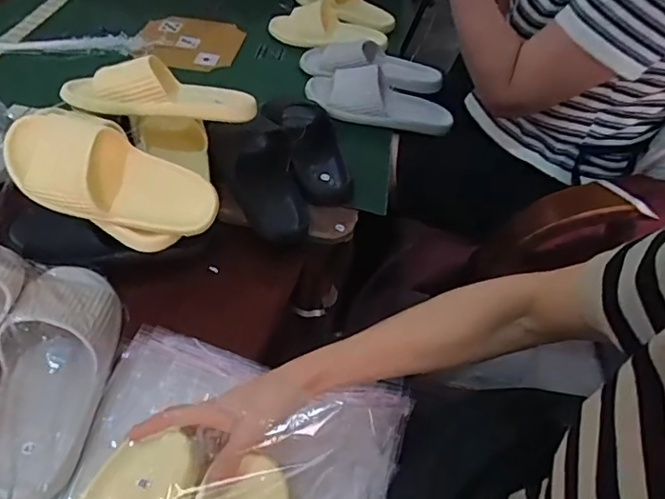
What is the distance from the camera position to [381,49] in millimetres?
1095

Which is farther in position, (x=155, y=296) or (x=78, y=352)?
(x=155, y=296)

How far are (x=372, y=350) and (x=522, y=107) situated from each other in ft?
1.621

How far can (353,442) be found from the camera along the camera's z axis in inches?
19.19

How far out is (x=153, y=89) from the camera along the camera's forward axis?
0.672 m

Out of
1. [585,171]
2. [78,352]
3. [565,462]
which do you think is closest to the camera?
[565,462]

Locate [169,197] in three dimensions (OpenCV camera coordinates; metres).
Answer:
(-0.194, -0.062, 0.629)

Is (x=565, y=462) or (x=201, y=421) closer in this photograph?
(x=565, y=462)

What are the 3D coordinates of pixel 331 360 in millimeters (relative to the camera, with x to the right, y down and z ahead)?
(-1, 98, 478)

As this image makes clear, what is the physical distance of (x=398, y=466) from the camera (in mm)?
478

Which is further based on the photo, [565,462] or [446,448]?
[446,448]

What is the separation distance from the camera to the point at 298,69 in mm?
1071

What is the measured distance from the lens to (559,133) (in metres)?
0.859

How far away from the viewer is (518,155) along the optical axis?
91.4 cm

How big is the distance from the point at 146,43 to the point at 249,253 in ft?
2.045

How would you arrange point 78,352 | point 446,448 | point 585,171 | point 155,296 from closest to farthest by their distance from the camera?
1. point 446,448
2. point 78,352
3. point 155,296
4. point 585,171

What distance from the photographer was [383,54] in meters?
1.071

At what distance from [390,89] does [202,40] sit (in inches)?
17.63

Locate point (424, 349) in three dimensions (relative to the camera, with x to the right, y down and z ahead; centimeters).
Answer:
(8.0, 8.7, 47.3)

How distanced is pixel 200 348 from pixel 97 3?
3.624 ft

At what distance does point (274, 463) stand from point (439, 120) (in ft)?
2.299

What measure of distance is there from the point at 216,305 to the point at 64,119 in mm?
295

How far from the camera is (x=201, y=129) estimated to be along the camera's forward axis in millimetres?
760
